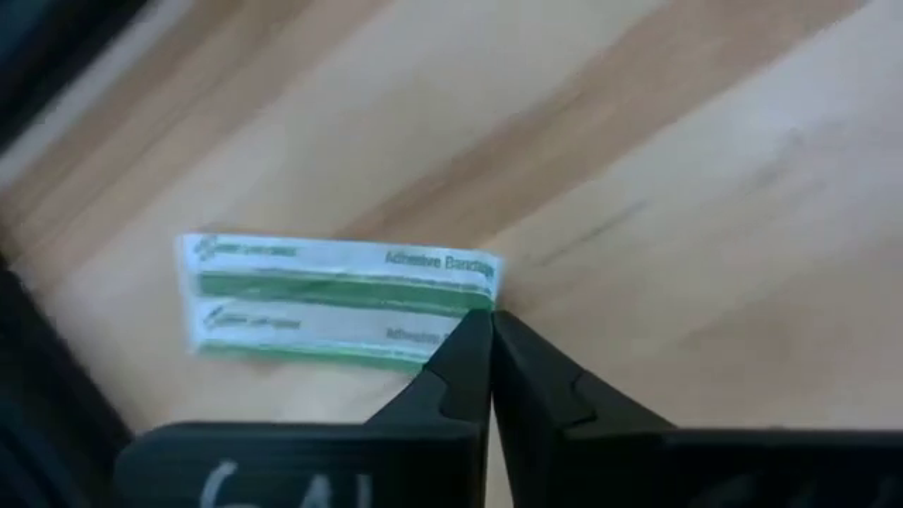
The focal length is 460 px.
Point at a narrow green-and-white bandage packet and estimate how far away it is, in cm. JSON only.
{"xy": [361, 302], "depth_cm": 9.9}
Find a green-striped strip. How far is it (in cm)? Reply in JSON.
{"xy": [261, 288], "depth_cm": 10.3}
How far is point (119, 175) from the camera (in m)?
0.10
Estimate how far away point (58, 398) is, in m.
0.11
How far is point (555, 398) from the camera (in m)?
0.07
